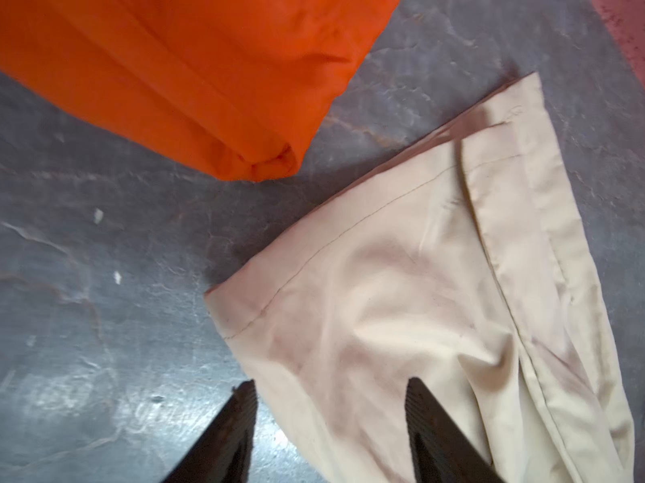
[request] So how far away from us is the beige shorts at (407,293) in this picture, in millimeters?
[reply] Around 184 millimeters
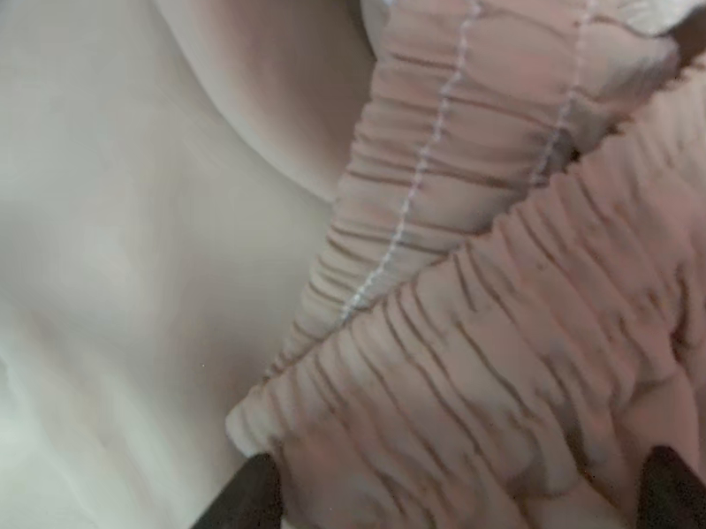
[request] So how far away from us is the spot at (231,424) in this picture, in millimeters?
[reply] Around 112 millimeters
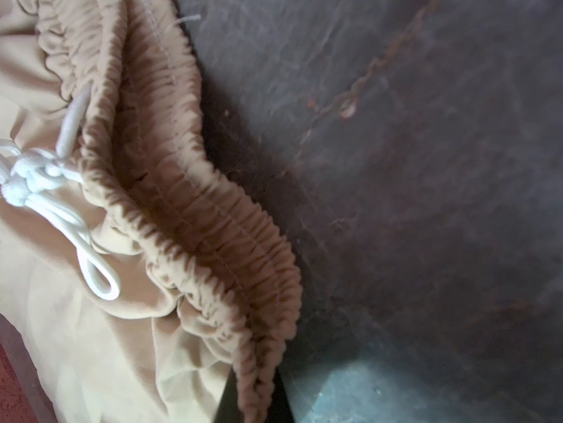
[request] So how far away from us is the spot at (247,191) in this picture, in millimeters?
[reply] Around 97 millimeters
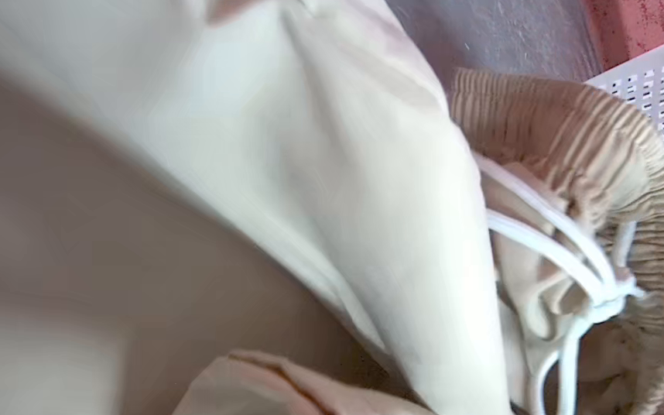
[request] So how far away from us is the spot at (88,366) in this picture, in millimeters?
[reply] Around 136 millimeters
